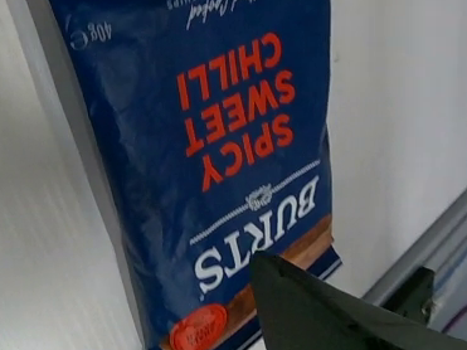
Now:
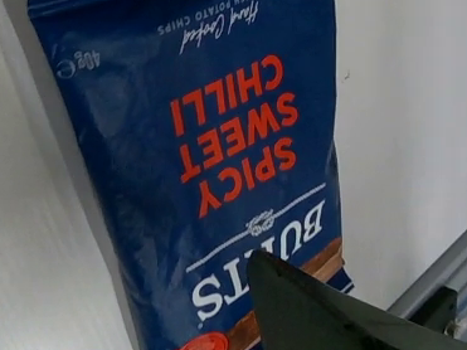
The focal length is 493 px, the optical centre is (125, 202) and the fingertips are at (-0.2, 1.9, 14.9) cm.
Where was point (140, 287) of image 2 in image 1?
[145, 259]
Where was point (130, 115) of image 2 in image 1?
[139, 88]
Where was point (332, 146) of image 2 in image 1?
[325, 126]
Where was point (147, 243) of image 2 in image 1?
[153, 215]
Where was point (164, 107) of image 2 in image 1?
[171, 81]
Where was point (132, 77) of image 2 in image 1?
[142, 50]
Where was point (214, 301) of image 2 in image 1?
[215, 273]
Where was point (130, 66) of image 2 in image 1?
[140, 39]
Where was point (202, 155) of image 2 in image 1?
[205, 129]
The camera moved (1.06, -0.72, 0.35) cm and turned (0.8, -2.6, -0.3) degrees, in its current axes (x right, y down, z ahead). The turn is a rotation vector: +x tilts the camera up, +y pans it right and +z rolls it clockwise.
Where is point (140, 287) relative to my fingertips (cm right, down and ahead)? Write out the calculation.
Same point in image 1: (145, 259)
Lens distortion: small
With the camera's turn undone = (145, 259) rotated by (-0.8, 2.6, 0.3) degrees = (167, 266)
Shift in x = 167 - 140 = 27 px
Pixels from centre = 167 - 125 = 42 px
Depth = (focal length * move right - pixels from centre * move ahead) / shift = (493 * 1.06 - 42 * 0.35) / 27 = (522.58 - 14.7) / 27 = 507.88 / 27 = 18.8 cm
Right of the camera = (x - centre x) * depth / focal length = (140 - 125) * 18.8 / 493 = 0.6 cm
Down from the camera = (y - centre y) * depth / focal length = (287 - 202) * 18.8 / 493 = 3.2 cm
Offset = (right, down, depth) - fingertips = (0.6, 3.2, 18.8) - (-0.2, 1.9, 14.9) = (0.8, 1.3, 3.9) cm
Between the fingers? no
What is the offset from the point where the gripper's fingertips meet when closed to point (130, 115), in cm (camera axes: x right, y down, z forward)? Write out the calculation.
Same point in image 1: (139, 88)
Lens distortion: small
With the camera's turn undone = (139, 88) rotated by (-0.8, 2.6, 0.3) degrees = (162, 95)
Shift in x = 162 - 130 = 32 px
Pixels from centre = 162 - 125 = 37 px
Depth = (focal length * move right - pixels from centre * move ahead) / shift = (493 * 1.06 - 37 * 0.35) / 32 = (522.58 - 12.95) / 32 = 509.63 / 32 = 15.9 cm
Right of the camera = (x - centre x) * depth / focal length = (130 - 125) * 15.9 / 493 = 0.2 cm
Down from the camera = (y - centre y) * depth / focal length = (115 - 202) * 15.9 / 493 = -2.8 cm
Offset = (right, down, depth) - fingertips = (0.2, -2.8, 15.9) - (-0.2, 1.9, 14.9) = (0.4, -4.7, 1.0) cm
Between the fingers? no
